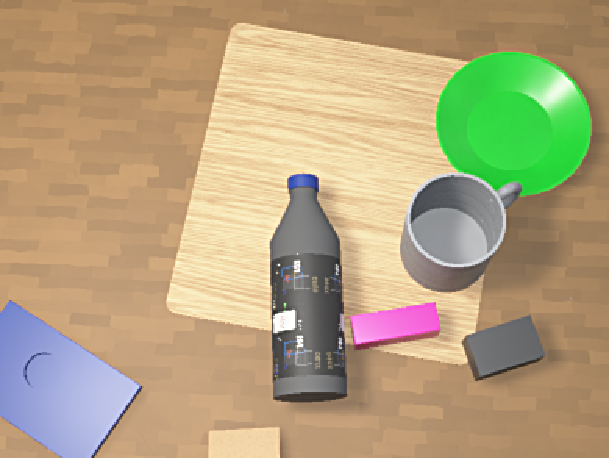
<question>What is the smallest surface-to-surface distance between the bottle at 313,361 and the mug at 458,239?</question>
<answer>~5.9cm.</answer>
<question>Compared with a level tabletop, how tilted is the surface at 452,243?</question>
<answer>~0°.</answer>
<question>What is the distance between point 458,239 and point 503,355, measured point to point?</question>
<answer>~13.0cm.</answer>
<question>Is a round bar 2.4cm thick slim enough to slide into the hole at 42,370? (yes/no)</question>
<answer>Yes.</answer>
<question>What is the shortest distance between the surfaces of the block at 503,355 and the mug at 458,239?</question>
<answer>~4.9cm.</answer>
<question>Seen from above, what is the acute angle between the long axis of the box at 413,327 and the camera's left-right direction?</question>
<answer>~9°.</answer>
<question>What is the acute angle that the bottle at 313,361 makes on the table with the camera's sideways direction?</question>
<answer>~88°.</answer>
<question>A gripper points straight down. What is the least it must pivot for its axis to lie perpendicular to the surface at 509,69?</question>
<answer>~34°.</answer>
